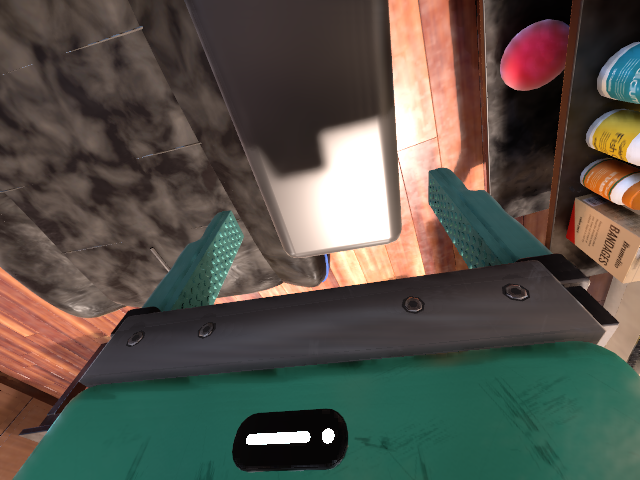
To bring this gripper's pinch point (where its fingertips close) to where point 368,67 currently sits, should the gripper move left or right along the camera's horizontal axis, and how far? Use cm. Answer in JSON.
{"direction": "right", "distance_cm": 1.8}

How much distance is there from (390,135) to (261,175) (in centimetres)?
7.8

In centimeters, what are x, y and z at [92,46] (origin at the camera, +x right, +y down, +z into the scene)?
(-24.5, -20.8, 28.3)

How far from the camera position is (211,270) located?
0.12 m

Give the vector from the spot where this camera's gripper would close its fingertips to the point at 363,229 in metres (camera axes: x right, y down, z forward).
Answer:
(0.025, 0.012, 0.027)

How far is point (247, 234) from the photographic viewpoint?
0.43m

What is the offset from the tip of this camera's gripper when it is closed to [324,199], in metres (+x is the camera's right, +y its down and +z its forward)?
(-0.002, -0.006, 0.014)

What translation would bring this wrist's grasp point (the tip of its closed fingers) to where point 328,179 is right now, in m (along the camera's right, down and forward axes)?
(0.001, -0.017, 0.006)

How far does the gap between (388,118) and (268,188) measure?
0.260 ft

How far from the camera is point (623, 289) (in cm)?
106.5

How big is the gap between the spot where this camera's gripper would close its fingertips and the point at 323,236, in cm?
3.5

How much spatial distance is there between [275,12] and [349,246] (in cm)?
13.3

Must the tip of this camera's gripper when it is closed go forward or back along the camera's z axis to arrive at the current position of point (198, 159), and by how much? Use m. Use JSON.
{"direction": "forward", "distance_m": 0.204}

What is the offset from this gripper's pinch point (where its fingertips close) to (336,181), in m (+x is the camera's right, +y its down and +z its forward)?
(0.006, -0.016, 0.007)

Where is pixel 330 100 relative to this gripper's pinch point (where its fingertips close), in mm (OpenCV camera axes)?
(1, -51, -19)

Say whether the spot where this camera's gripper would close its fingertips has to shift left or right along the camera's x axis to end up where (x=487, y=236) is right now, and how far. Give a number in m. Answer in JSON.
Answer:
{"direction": "right", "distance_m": 0.052}

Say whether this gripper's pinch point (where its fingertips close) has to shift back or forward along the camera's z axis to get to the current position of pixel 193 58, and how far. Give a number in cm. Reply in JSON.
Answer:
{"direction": "forward", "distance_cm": 11.6}

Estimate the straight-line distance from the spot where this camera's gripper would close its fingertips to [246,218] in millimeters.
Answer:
277

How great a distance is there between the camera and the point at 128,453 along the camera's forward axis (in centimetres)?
4.6

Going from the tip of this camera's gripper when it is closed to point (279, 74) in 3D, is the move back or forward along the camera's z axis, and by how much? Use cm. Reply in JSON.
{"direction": "back", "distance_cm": 2.5}
